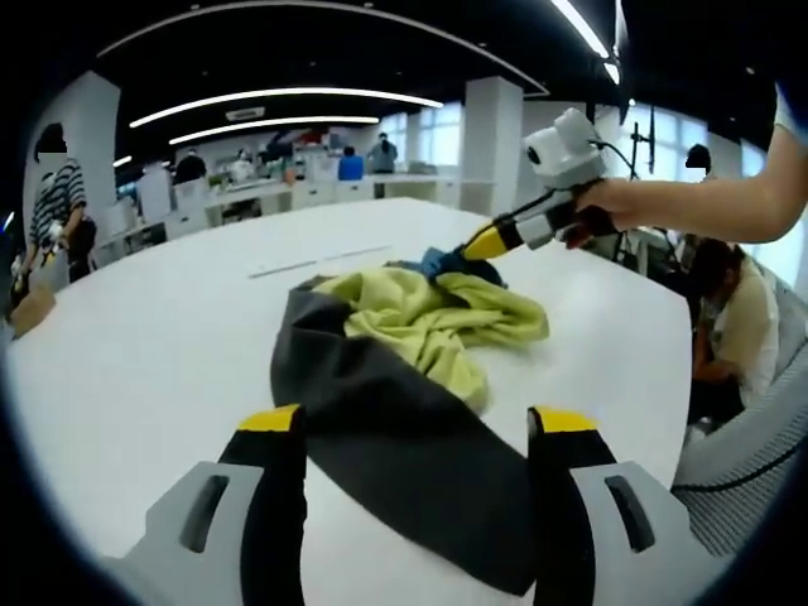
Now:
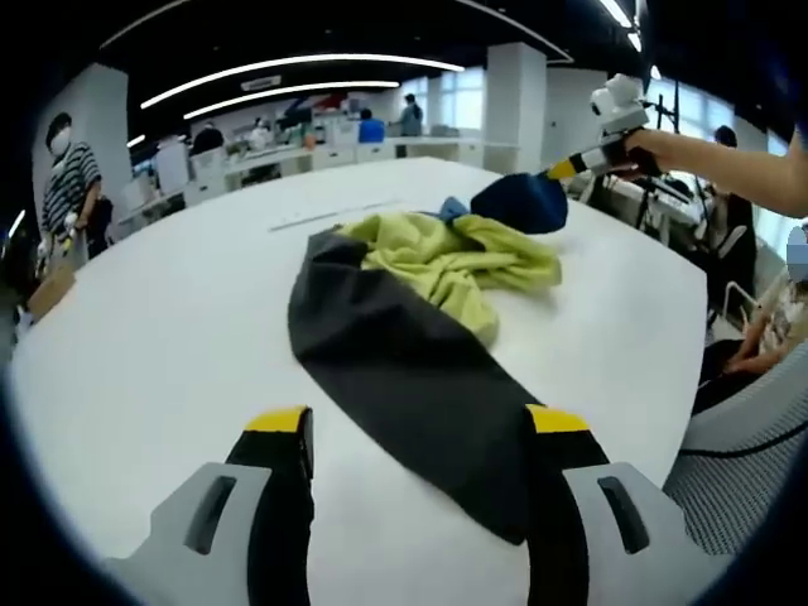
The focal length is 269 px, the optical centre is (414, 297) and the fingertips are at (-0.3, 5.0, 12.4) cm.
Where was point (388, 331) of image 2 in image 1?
[377, 404]
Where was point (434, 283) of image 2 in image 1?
[421, 347]
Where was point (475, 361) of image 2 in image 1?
[466, 429]
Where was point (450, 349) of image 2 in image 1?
[440, 417]
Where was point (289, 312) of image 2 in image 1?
[271, 370]
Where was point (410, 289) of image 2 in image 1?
[397, 357]
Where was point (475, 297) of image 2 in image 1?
[462, 361]
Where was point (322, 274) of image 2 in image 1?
[305, 340]
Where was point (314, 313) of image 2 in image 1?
[298, 379]
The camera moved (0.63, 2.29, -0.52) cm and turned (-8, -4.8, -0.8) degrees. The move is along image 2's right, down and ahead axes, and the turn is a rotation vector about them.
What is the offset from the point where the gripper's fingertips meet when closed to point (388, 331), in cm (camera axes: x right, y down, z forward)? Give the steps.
In image 1: (377, 404)
Lens distortion: too large to triangulate
Estimated depth ≈ 18.5 cm
Right of the camera = (x - centre x) × depth / focal length = (388 - 414) × 18.5 / 269 = -1.8 cm
Down from the camera = (y - centre y) × depth / focal length = (331 - 297) × 18.5 / 269 = 2.3 cm
Offset = (right, down, depth) - fingertips = (-1.8, 2.3, 18.5) - (-0.3, 5.0, 12.4) = (-1.5, -2.7, 6.1) cm
Between the fingers? no
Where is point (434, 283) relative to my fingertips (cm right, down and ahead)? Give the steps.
In image 1: (421, 347)
Lens distortion: small
Corrected for the turn = (421, 347) rotated by (8, 4.8, 0.8) degrees = (443, 309)
Parallax in y = 309 - 283 = 26 px
Pixels from centre = 309 - 297 = 12 px
Depth = (focal length × move down - pixels from centre × move ahead) / parallax = (269 × 2.29 - 12 × (-0.52)) / 26 = (616.01 - (-6.24)) / 26 = 622.25 / 26 = 23.9 cm
Right of the camera = (x - centre x) × depth / focal length = (434 - 414) × 23.9 / 269 = 1.8 cm
Down from the camera = (y - centre y) × depth / focal length = (283 - 297) × 23.9 / 269 = -1.2 cm
Offset = (right, down, depth) - fingertips = (1.8, -1.2, 23.9) - (-0.3, 5.0, 12.4) = (2.1, -6.2, 11.5) cm
Between the fingers? no
